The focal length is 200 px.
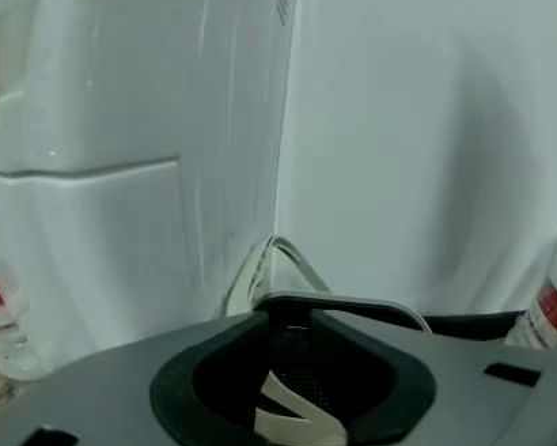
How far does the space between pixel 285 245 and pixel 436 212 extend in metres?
0.253

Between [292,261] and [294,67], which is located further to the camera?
[292,261]

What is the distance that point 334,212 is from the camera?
30.3cm

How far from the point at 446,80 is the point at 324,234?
298 millimetres

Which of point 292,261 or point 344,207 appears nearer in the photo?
point 344,207

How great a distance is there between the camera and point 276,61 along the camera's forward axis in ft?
0.616

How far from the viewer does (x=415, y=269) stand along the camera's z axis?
318 mm

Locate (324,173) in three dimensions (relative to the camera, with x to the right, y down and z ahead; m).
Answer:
(0.065, -0.071, 0.283)

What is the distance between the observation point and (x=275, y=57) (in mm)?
180

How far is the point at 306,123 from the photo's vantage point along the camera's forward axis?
261 millimetres

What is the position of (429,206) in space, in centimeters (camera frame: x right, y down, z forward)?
(23.6, -2.6, 27.3)

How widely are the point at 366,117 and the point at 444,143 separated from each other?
127mm

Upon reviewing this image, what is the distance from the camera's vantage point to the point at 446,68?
0.193 meters

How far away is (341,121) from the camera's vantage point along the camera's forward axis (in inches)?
9.93

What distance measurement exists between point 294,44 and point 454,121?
0.254 metres

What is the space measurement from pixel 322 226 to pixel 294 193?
68mm

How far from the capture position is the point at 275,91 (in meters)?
0.207

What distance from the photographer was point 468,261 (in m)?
0.295

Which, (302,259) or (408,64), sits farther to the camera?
(302,259)

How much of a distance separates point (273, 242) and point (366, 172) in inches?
7.01

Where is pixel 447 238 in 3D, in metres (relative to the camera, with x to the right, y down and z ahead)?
(0.288, 0.028, 0.287)
